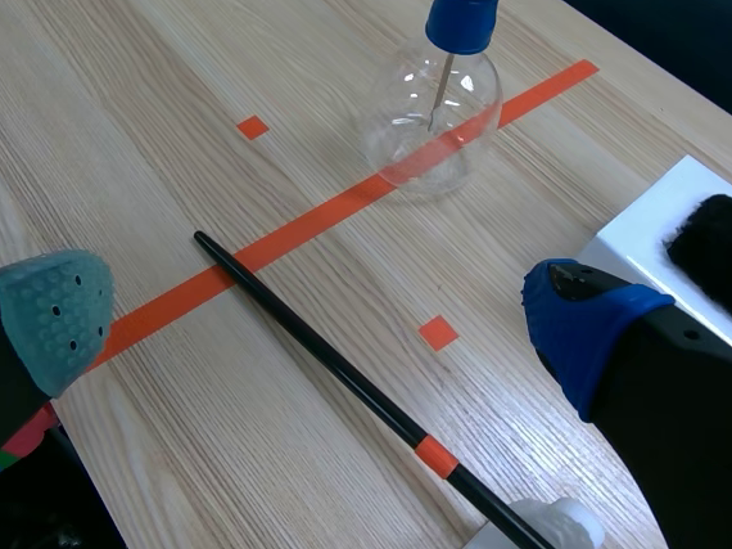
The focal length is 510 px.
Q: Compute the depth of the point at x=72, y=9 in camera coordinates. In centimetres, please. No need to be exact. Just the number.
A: 44
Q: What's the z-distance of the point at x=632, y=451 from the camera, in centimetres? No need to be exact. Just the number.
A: 8
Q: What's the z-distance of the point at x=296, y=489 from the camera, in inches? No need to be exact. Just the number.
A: 11
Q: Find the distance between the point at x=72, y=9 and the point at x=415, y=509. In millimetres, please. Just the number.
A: 492
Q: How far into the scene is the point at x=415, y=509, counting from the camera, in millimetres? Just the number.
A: 273
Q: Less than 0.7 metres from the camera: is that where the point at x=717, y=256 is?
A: yes
